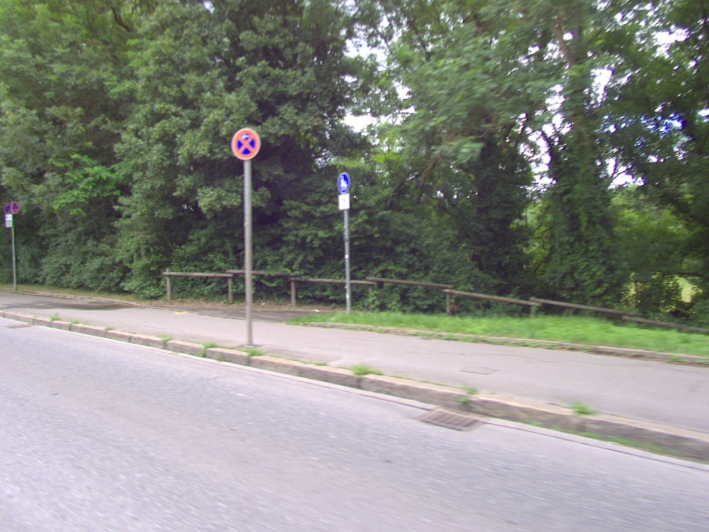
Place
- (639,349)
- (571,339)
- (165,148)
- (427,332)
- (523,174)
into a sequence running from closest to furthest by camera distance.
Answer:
(639,349)
(571,339)
(427,332)
(165,148)
(523,174)

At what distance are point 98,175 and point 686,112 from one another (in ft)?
66.7

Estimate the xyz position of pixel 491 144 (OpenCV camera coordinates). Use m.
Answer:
(4.89, -4.22, 19.37)

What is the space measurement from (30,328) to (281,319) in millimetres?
5661

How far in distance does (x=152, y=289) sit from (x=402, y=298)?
6820mm

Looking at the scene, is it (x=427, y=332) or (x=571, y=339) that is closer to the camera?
(x=571, y=339)

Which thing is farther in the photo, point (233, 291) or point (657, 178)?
point (657, 178)

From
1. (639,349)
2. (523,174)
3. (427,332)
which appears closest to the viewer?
(639,349)

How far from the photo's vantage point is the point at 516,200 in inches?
724

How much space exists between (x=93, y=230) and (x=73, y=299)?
7.31ft

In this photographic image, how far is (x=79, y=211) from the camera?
16528 millimetres

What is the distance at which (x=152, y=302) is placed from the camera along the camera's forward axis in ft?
47.1

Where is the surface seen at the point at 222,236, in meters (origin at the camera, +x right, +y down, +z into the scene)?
(-3.52, -0.77, 14.09)

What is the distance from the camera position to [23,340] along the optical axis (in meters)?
10.2

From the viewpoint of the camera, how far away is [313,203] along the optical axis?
540 inches

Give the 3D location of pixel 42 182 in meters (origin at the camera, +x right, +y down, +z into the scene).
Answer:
(-9.86, -2.56, 16.33)

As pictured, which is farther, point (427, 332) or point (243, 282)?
point (243, 282)

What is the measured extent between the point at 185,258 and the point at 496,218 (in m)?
10.2

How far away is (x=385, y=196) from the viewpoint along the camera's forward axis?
45.1 ft

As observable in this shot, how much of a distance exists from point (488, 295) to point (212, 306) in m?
8.32

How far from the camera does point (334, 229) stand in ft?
45.0

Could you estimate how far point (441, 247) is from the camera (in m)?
14.3

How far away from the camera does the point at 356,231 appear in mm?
13792
